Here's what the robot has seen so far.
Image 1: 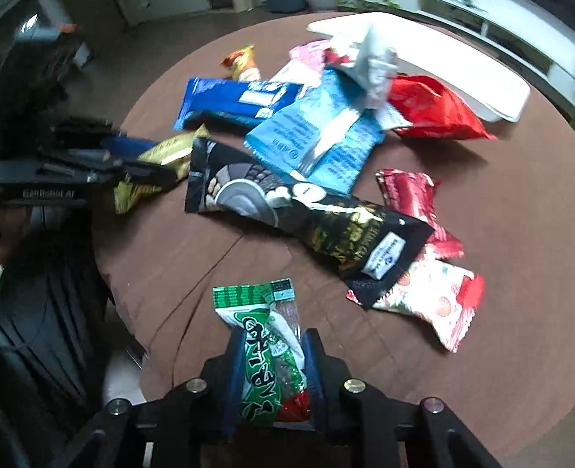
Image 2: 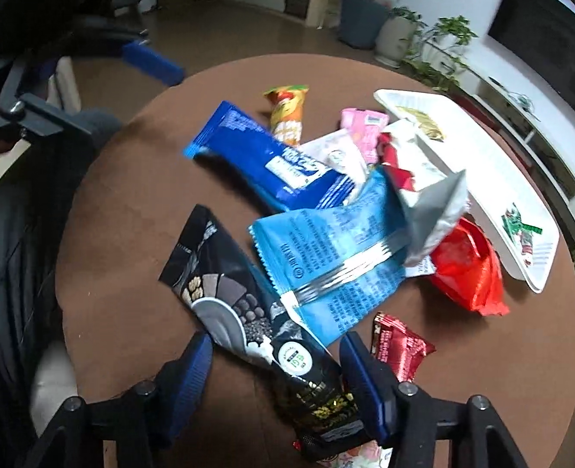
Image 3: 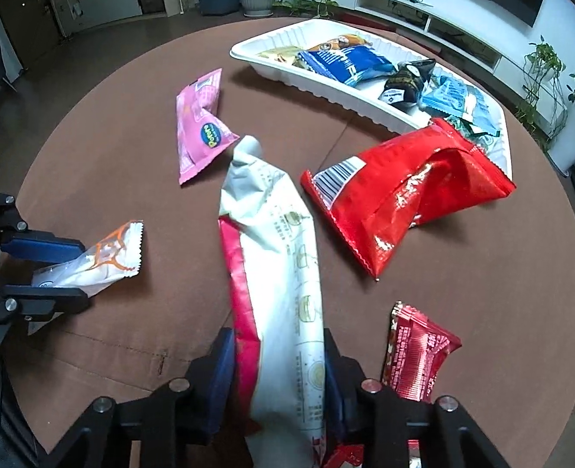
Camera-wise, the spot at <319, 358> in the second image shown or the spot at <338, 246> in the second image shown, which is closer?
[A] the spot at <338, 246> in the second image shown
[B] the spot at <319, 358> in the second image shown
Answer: [B]
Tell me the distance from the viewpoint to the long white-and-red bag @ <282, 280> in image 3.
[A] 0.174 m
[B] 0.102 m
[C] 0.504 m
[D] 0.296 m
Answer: [B]
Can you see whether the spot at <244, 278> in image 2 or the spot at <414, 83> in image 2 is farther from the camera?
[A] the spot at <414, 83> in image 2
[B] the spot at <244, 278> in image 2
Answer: [A]
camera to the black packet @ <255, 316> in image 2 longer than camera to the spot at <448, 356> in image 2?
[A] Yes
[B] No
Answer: [B]
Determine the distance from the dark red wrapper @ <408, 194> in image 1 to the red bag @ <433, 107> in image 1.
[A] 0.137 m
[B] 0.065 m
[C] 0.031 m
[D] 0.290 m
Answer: [B]
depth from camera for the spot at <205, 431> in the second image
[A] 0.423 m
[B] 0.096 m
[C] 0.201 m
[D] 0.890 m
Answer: [B]
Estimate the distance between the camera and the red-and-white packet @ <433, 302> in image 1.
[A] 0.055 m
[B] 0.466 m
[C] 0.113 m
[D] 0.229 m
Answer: [C]
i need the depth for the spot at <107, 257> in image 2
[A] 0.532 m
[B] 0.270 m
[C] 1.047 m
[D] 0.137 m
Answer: [D]
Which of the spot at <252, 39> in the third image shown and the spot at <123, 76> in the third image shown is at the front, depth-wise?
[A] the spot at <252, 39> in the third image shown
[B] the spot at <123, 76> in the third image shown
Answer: [A]
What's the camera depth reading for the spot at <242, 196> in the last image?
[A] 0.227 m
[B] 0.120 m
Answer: [B]
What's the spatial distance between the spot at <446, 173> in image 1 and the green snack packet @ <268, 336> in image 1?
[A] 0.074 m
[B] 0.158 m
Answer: [B]
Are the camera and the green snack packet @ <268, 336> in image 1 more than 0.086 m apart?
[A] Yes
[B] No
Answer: [A]
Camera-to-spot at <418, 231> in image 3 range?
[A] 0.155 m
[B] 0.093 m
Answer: [A]
